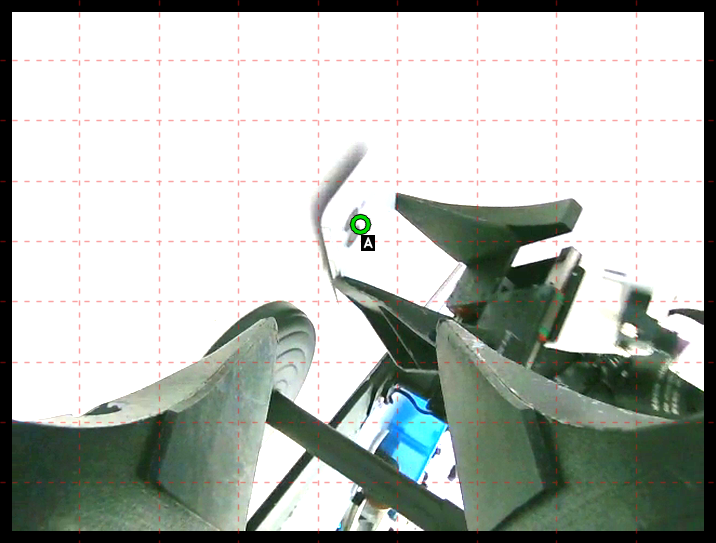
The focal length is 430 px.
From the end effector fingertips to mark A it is 129 mm.
